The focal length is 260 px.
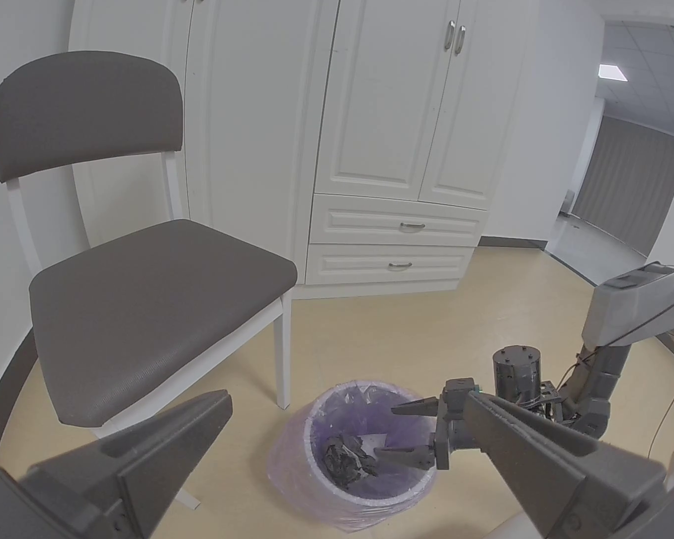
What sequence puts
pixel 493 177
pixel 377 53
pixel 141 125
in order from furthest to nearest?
pixel 493 177
pixel 377 53
pixel 141 125

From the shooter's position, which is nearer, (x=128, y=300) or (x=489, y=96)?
(x=128, y=300)

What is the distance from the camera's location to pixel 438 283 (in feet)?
3.95

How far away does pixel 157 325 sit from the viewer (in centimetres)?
26.8

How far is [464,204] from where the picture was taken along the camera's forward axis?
0.99m

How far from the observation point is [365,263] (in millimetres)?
1027

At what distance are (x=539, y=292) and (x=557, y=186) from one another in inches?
46.13

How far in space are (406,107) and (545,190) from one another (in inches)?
72.99

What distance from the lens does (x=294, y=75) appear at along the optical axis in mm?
616

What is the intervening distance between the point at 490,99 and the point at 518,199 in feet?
4.26

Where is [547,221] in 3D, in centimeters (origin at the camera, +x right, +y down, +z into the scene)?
(196.8, -45.6, 196.6)

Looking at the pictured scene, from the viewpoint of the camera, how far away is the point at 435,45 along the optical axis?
2.070 ft

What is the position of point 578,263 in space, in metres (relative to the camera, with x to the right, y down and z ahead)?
(2.429, -0.062, 1.973)

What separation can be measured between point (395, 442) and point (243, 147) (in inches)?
32.78

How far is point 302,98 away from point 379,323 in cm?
82.5

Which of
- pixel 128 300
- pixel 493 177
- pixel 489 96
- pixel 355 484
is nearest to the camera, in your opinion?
pixel 128 300

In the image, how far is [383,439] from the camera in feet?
1.45

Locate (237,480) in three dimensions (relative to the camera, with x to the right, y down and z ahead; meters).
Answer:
(-0.225, 0.470, 0.452)

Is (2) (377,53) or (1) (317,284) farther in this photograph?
(1) (317,284)

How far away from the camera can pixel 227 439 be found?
0.53 metres

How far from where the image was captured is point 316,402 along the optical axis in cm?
42.5

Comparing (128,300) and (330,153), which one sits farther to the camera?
(330,153)

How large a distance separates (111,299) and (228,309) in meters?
0.17
